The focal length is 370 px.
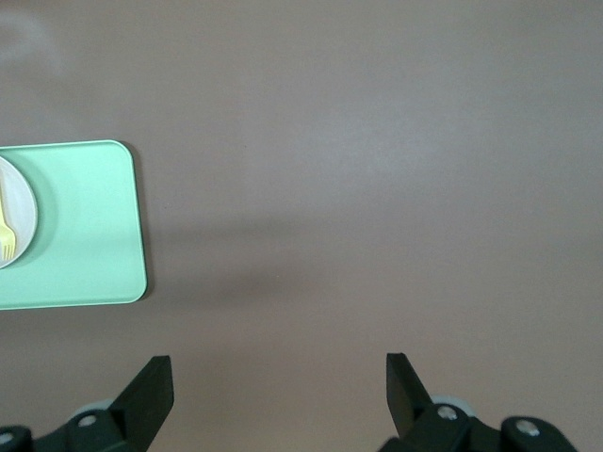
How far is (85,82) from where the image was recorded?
0.567m

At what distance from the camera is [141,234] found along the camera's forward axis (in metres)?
0.595

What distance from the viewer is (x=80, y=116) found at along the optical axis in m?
0.573

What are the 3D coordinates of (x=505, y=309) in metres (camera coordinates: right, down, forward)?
(0.334, 0.136, 0.599)

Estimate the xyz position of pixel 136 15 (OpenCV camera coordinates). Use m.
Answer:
(-0.257, -0.325, 0.554)

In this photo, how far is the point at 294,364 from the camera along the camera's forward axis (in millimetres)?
618

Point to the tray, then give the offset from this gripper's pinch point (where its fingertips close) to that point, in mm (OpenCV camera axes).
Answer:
(85,226), offset (-346, -62, 428)

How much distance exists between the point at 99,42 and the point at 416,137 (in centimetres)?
51.5

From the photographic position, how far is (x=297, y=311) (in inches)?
23.89

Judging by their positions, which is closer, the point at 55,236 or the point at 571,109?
the point at 571,109

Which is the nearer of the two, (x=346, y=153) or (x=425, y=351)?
(x=346, y=153)

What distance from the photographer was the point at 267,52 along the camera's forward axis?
0.557 meters

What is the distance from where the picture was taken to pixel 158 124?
57.3 centimetres

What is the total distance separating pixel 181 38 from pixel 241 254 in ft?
1.146

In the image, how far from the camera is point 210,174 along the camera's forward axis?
1.908 ft

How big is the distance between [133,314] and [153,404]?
1.783 feet

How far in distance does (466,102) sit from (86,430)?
610mm
